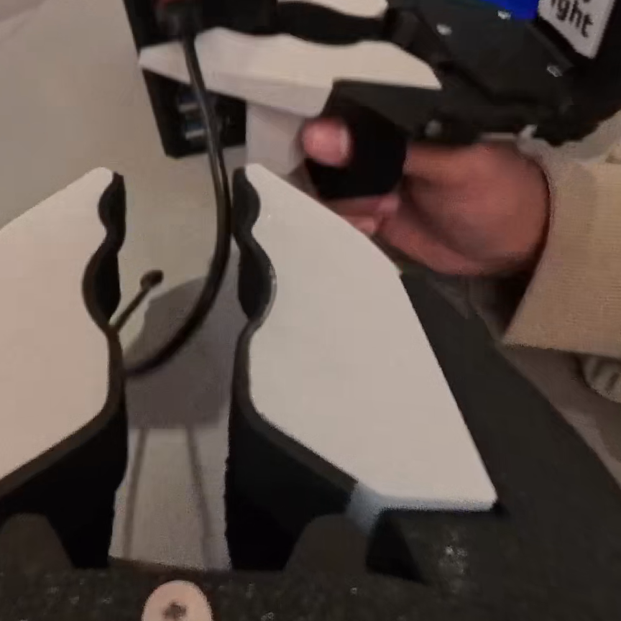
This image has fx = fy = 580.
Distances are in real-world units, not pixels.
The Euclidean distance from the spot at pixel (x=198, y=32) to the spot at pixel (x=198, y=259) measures 15.1 centimeters.
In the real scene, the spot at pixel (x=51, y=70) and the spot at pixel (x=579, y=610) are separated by 38.9 centimeters, point to point.
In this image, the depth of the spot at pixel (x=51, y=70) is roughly 34.1 centimeters.
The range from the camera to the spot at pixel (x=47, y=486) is 6.5 centimeters.
